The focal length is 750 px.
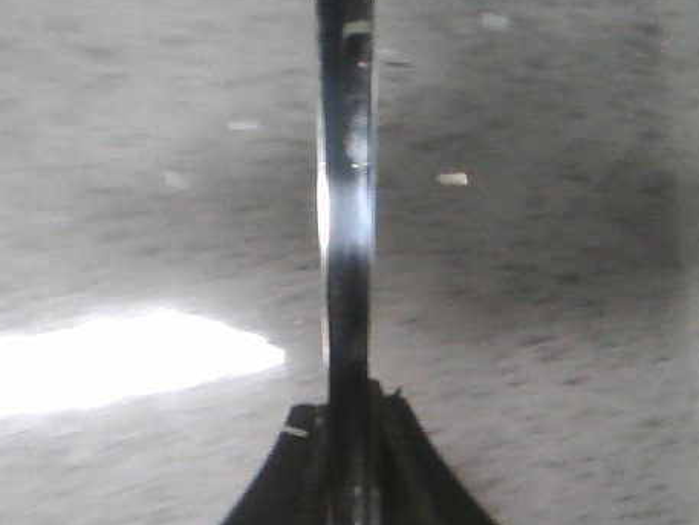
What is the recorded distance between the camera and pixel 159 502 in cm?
19.4

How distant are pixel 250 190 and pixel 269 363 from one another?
4.4 cm

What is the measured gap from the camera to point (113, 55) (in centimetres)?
17.4

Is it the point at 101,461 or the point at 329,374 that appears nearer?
the point at 329,374

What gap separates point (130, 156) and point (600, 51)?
11.4cm

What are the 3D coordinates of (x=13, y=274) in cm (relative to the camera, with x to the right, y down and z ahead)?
(-8.1, 0.3, 18.2)

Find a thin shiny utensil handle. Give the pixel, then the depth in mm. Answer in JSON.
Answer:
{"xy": [346, 181], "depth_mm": 96}

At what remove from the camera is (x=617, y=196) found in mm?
186

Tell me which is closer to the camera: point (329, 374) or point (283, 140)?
point (329, 374)

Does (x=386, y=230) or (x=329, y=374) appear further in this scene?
(x=386, y=230)

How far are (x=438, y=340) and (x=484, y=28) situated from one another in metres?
0.076

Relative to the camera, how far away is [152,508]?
194mm

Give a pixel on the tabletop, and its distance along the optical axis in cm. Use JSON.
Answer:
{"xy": [588, 135], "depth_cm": 18.3}

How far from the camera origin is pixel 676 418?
19.7 cm

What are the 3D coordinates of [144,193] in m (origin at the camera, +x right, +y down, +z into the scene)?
(-0.049, -0.017, 0.180)

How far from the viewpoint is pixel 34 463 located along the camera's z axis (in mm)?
190

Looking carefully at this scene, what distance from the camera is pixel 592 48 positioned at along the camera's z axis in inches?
7.07

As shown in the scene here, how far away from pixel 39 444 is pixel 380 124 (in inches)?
4.58

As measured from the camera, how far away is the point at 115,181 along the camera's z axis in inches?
7.06
